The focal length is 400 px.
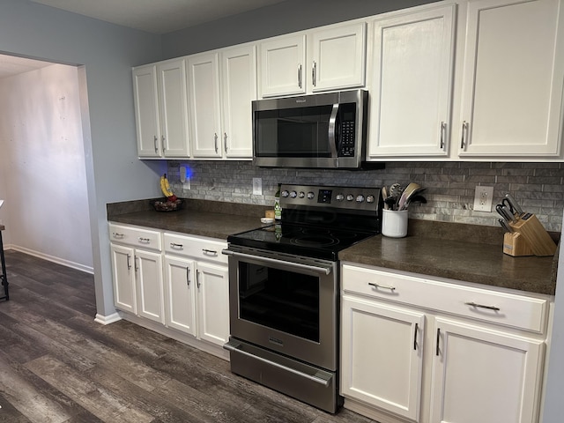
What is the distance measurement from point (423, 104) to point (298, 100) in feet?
2.35

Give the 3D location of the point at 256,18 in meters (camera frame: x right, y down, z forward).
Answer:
(-0.19, -1.42, 2.95)

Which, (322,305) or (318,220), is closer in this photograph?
(322,305)

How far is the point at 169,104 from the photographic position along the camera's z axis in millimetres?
3133

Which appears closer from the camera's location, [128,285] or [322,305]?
[322,305]

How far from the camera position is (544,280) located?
5.08ft

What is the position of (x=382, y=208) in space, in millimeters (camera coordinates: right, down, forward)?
(609, -19, 2418)

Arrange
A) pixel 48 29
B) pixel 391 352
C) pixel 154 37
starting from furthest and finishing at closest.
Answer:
pixel 154 37, pixel 48 29, pixel 391 352

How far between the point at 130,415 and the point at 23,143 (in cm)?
451

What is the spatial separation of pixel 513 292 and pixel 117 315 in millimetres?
3008

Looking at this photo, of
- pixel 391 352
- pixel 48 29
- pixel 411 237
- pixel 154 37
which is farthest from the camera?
pixel 154 37

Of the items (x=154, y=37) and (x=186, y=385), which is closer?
(x=186, y=385)

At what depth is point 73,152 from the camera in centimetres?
455

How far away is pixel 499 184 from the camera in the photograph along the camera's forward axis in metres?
2.13

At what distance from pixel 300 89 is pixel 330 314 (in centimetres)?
131

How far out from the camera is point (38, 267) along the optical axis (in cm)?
497

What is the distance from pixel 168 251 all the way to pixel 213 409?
113cm

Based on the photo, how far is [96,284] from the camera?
336 centimetres

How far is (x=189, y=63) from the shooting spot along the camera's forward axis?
9.69 feet

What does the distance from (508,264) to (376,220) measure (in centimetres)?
80

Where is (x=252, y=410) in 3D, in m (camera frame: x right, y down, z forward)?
(-0.16, 1.09, 2.21)

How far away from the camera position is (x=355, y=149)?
2201mm

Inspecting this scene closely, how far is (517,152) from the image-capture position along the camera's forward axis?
182cm
